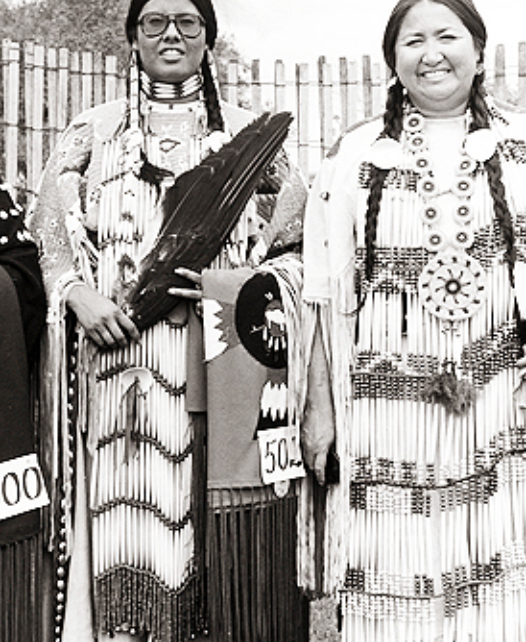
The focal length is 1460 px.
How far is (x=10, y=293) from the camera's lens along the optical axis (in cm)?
353

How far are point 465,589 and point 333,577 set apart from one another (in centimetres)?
31

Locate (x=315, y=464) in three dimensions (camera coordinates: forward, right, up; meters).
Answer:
(3.49, 0.12, -0.34)

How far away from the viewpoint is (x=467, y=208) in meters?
3.30

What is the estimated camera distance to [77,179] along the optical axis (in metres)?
3.68

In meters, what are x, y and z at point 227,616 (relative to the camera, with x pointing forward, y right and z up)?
(3.44, -0.08, -0.69)

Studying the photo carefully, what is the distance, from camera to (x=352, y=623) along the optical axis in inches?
133

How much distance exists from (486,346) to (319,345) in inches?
16.1

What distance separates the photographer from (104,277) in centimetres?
359

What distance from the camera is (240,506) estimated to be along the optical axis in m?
3.47

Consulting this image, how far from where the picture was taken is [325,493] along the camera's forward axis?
357cm

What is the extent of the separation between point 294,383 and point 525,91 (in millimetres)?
3892

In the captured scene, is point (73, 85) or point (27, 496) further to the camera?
point (73, 85)

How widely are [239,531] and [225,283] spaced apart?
589mm

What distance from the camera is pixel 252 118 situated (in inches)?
147

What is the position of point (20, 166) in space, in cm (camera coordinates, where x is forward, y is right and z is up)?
(655, -110, 70)

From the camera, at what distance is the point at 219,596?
3.44 metres

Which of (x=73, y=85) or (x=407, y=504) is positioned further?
(x=73, y=85)

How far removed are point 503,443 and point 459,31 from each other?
3.06 feet

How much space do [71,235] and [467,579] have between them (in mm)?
1260

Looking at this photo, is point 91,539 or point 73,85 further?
point 73,85
